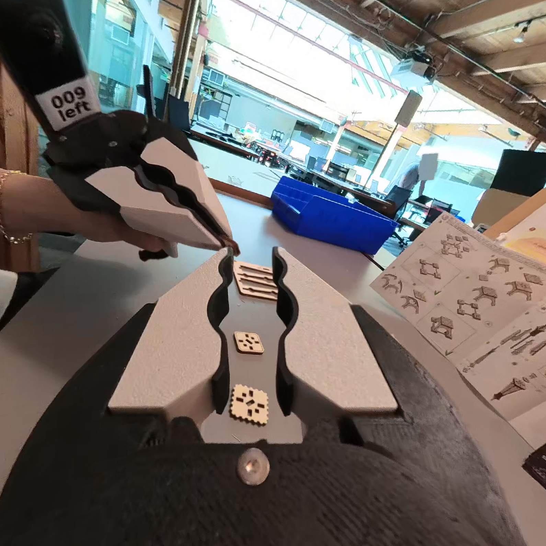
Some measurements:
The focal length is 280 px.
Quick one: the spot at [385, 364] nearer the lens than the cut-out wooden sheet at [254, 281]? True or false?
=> true
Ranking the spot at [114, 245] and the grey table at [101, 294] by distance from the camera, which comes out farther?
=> the spot at [114, 245]
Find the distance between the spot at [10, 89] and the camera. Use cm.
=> approx. 58.6 cm
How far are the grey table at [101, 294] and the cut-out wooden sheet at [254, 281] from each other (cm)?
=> approx. 18.7 cm
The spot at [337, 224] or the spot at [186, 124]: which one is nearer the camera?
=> the spot at [337, 224]
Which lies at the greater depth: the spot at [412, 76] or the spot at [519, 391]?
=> the spot at [412, 76]
